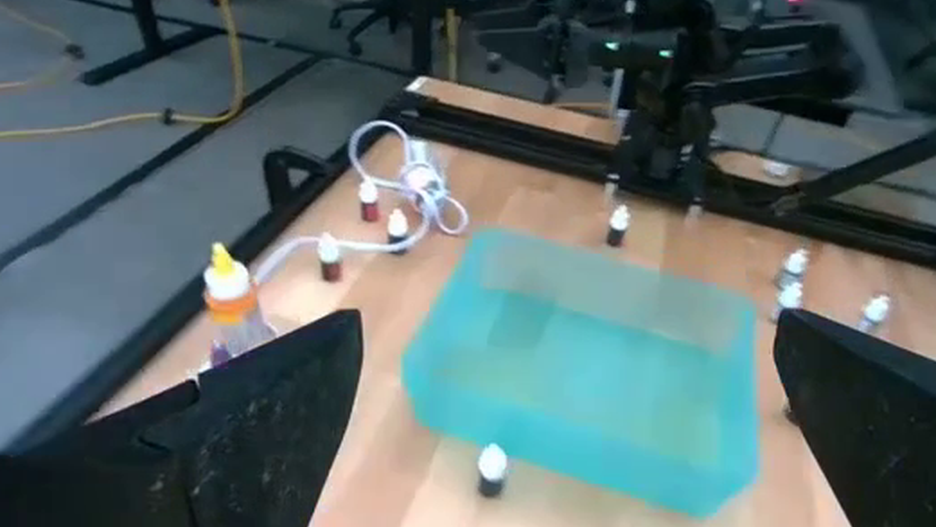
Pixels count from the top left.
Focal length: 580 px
Operator: Which side of the orange bottle at <229, 297> would you tap to send it away from the middle of the picture, right or left?
Robot: right
Operator: To tow the orange bottle at <229, 297> toward the nearer side edge of the picture, do you pull it right?
Robot: no
